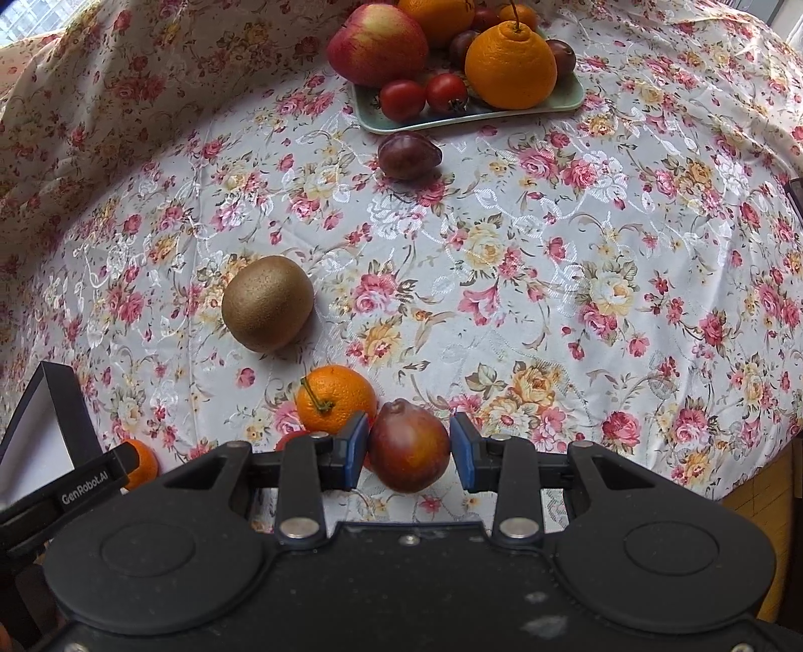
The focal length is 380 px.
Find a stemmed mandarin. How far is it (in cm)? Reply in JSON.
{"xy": [336, 398], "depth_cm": 18.9}
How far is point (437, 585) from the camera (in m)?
0.047
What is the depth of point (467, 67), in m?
0.223
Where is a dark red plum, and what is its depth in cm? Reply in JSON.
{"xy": [407, 447], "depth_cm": 12.2}
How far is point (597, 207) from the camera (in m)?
0.225
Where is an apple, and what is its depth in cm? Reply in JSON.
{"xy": [377, 42], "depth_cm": 20.4}
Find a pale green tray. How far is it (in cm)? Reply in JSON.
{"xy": [567, 98], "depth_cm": 24.1}
